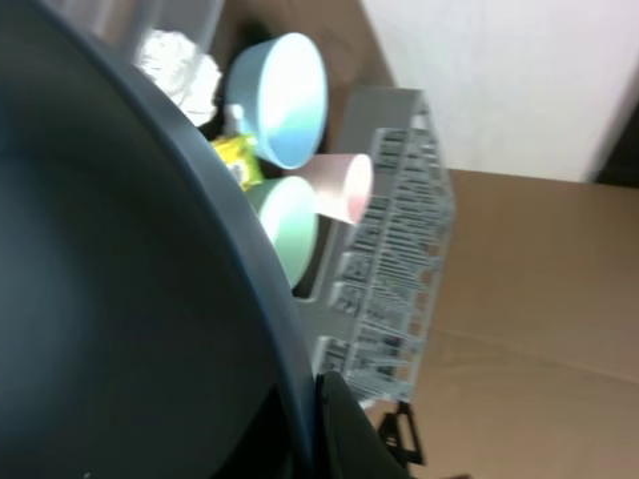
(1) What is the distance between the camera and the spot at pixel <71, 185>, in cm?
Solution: Roughly 12.1 centimeters.
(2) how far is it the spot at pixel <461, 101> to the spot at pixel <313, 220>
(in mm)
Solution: Roughly 488 millimeters.
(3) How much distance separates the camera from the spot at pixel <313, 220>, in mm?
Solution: Roughly 473 millimeters.
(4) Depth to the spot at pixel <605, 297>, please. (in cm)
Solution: Roughly 95.6 centimeters.
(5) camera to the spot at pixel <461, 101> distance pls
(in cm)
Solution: Roughly 80.7 centimeters.
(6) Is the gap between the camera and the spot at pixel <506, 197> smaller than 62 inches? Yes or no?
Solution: Yes.
